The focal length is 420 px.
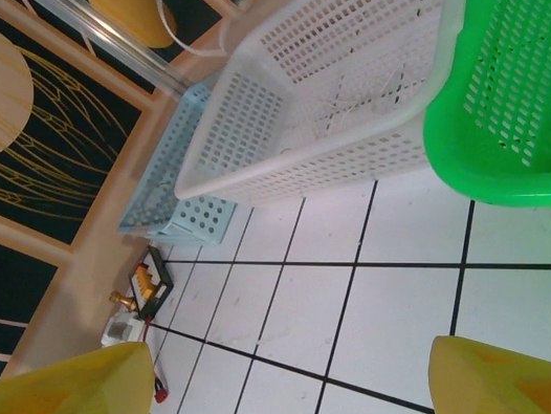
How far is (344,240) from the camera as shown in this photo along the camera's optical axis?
1.294 feet

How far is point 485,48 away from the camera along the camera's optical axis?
261mm

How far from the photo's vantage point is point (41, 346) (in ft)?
2.350

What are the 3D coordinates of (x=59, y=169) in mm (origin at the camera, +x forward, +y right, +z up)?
(762, -398, 69)

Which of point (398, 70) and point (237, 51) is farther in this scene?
point (237, 51)

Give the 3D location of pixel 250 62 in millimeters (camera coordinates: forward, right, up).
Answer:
(579, -34, 202)

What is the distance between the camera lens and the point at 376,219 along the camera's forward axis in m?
0.376

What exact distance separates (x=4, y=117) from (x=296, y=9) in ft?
1.790

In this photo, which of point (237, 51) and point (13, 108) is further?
point (13, 108)

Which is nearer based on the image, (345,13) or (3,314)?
(345,13)

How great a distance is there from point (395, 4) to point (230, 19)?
34.0cm

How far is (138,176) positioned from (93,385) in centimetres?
82.6

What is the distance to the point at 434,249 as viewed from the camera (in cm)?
31.6

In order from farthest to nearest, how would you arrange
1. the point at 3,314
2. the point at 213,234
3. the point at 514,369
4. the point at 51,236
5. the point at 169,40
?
the point at 169,40 > the point at 51,236 > the point at 3,314 > the point at 213,234 > the point at 514,369

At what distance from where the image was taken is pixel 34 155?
0.739 metres

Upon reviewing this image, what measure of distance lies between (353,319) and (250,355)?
129 millimetres

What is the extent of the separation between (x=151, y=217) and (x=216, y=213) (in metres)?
0.195

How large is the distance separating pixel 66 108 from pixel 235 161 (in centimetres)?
43.7

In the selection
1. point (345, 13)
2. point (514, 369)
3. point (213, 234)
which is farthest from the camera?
point (213, 234)

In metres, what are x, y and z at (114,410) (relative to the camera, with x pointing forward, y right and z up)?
(0.075, -0.029, -0.037)

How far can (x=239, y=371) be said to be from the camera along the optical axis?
417 mm

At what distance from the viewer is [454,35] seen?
0.256 meters

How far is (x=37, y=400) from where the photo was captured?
7.2 cm
